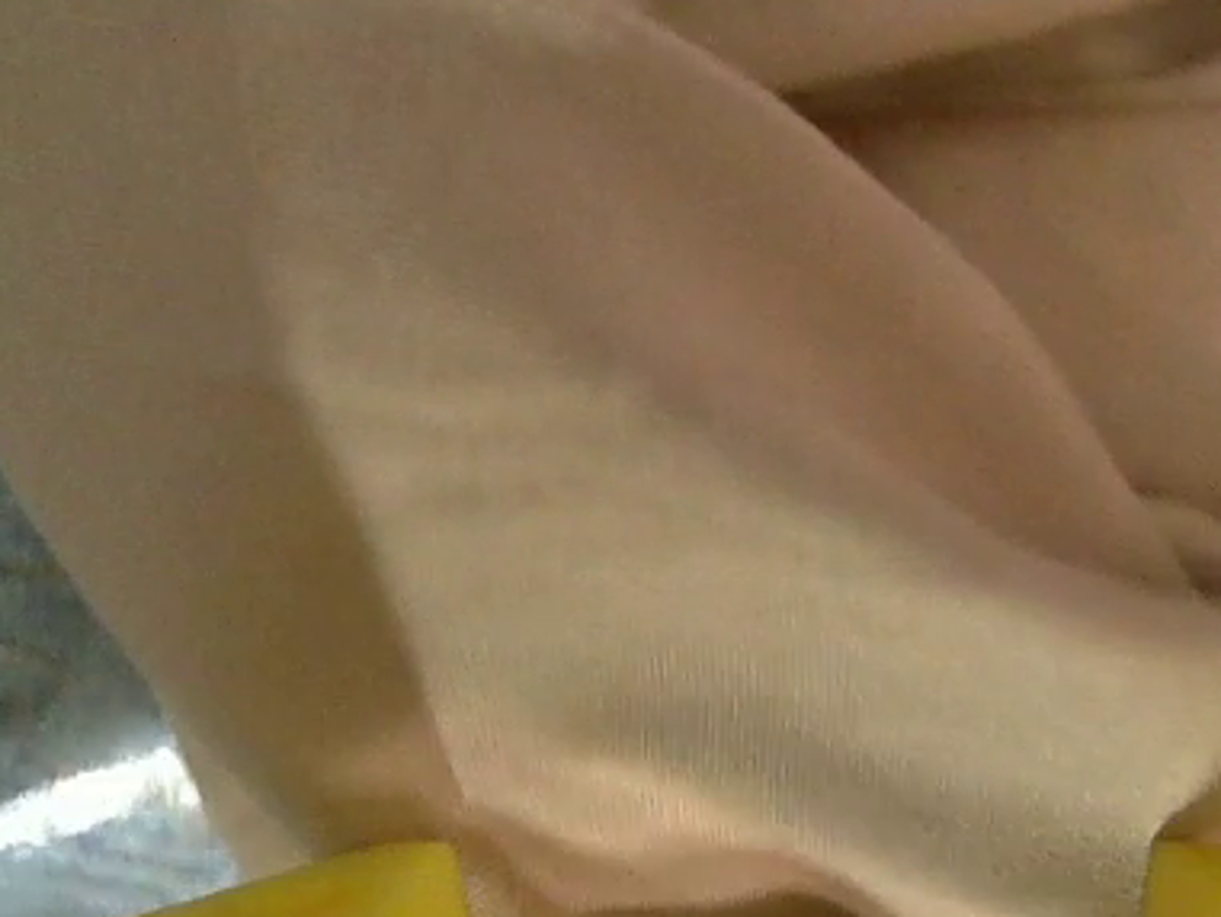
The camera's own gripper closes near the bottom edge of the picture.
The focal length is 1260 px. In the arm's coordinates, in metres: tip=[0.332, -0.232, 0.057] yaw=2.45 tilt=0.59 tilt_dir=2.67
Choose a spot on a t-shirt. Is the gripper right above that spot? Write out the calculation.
T-shirt: at (866, 312)
Where the gripper would land: (802, 914)
Offset right in the picture ≈ 0.005 m
Offset up in the picture ≈ 0.044 m
Picture right, in the arm's axes = (cos(yaw), sin(yaw)) = (cos(2.45), sin(2.45)) = (-0.770, 0.638)
Picture up, in the arm's axes = (-sin(yaw), cos(yaw)) = (-0.638, -0.770)
Move = offset right · picture right + offset up · picture up = 0.005 · (-0.770, 0.638) + 0.044 · (-0.638, -0.770) = (-0.032, -0.031) m
New position = tip + move = (0.332, -0.232) + (-0.032, -0.031) = (0.300, -0.263) m
Distance to move = √((-0.032)² + (-0.031)²) = 0.045 m
Lined up (within 0.02 m)? 0.045 ≥ 0.02, so no
